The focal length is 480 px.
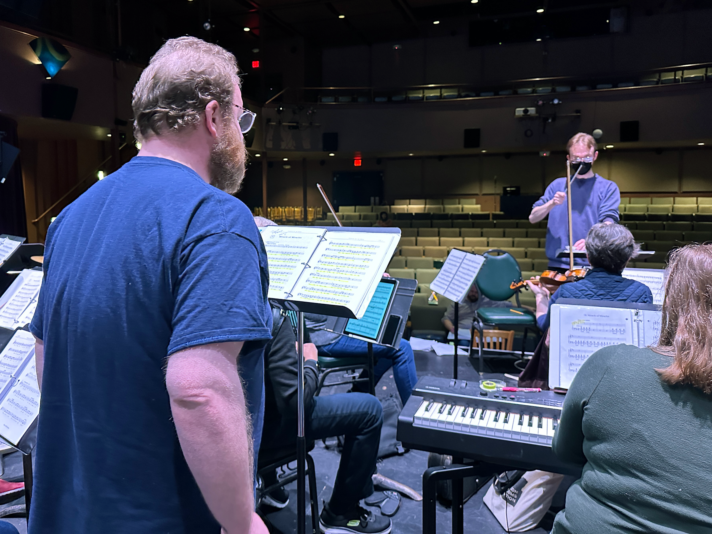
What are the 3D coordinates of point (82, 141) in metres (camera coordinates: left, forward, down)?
(5.83, 10.16, -2.69)

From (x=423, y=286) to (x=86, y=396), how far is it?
497 centimetres

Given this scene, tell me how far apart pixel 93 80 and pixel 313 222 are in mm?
5550

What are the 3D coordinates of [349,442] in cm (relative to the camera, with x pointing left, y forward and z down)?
(3, 188, 69)

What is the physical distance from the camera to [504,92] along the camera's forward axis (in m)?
10.9

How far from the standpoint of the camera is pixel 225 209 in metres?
0.74

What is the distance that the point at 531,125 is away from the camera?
34.6 feet

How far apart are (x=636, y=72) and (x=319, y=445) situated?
1064 cm

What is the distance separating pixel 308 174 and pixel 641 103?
8.54 m

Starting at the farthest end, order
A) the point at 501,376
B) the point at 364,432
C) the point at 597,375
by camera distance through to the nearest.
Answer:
the point at 501,376 → the point at 364,432 → the point at 597,375

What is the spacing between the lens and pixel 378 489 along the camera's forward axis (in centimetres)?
228

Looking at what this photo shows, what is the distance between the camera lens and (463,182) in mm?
13164

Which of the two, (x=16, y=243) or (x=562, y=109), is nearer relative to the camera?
(x=16, y=243)

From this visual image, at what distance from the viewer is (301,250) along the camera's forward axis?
4.65 feet

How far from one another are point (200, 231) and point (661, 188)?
13.7 meters

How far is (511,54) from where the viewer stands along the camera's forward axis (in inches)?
492

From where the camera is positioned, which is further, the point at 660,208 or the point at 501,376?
the point at 660,208

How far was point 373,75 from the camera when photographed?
1366 centimetres

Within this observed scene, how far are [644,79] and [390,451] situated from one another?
428 inches

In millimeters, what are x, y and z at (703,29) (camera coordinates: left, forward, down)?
(-8102, 11102, -5526)

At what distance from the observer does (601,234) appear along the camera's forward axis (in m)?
2.08

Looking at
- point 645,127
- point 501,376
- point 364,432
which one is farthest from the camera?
point 645,127
